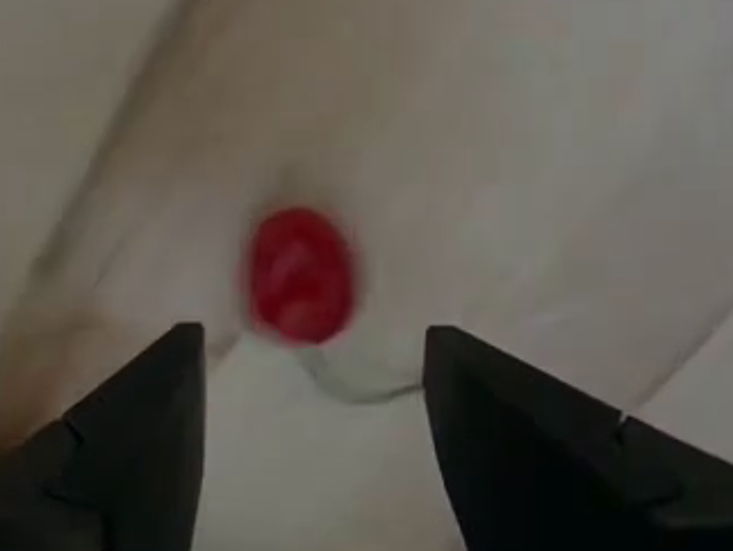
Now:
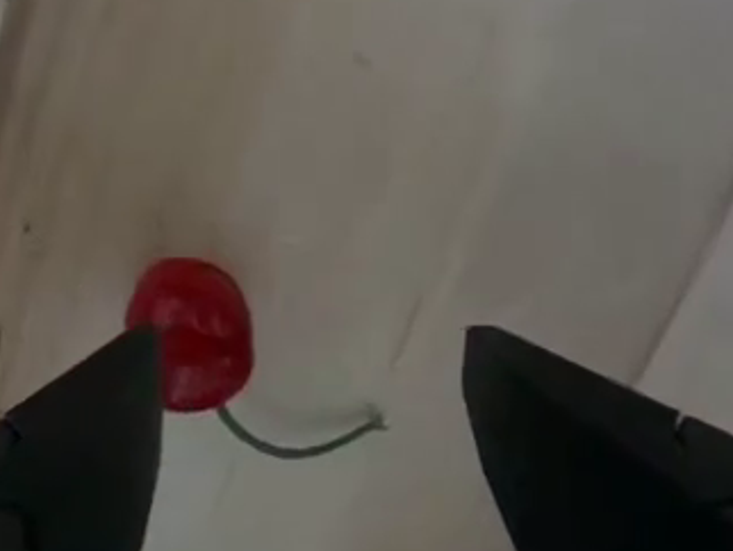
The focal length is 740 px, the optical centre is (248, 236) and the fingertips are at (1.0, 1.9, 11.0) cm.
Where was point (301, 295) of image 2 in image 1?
[401, 262]
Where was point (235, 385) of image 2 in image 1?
[335, 327]
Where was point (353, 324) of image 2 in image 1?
[439, 296]
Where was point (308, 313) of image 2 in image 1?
[403, 278]
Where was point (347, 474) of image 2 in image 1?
[395, 426]
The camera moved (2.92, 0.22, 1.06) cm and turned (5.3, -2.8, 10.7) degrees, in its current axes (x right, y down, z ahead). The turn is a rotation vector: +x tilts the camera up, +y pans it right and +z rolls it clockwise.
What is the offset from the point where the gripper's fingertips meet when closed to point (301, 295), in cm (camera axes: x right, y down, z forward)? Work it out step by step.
Same point in image 1: (401, 262)
Lens distortion: small
With the camera's turn undone = (401, 262) rotated by (-5.3, 2.8, -10.7) degrees = (449, 298)
Disparity in x = 449 - 301 = 148 px
Pixels from centre = 449 - 248 = 201 px
Depth = (focal length × move right - pixels from centre × move ahead) / disparity = (740 × 2.92 - 201 × 1.06) / 148 = (2160.8 - 213.06) / 148 = 1947.74 / 148 = 13.2 cm
Right of the camera = (x - centre x) × depth / focal length = (301 - 248) × 13.2 / 740 = 0.9 cm
Down from the camera = (y - centre y) × depth / focal length = (295 - 236) × 13.2 / 740 = 1.1 cm
From the fingertips = (right, down, depth) - fingertips = (0.9, 1.1, 13.2) - (1.0, 1.9, 11.0) = (-0.1, -0.8, 2.2) cm
If I closed now, would that point be between the fingertips? no
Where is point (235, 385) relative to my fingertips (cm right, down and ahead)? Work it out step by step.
Same point in image 1: (335, 327)
Lens distortion: small
With the camera's turn undone = (335, 327) rotated by (-5.3, 2.8, -10.7) degrees = (396, 376)
Disparity in x = 396 - 235 = 161 px
Pixels from centre = 396 - 248 = 148 px
Depth = (focal length × move right - pixels from centre × move ahead) / disparity = (740 × 2.92 - 148 × 1.06) / 161 = (2160.8 - 156.88) / 161 = 2003.92 / 161 = 12.4 cm
Right of the camera = (x - centre x) × depth / focal length = (235 - 248) × 12.4 / 740 = -0.2 cm
Down from the camera = (y - centre y) × depth / focal length = (385 - 236) × 12.4 / 740 = 2.5 cm
From the fingertips = (right, down, depth) - fingertips = (-0.2, 2.5, 12.4) - (1.0, 1.9, 11.0) = (-1.2, 0.6, 1.4) cm
If I closed now, would that point be between the fingertips? maybe
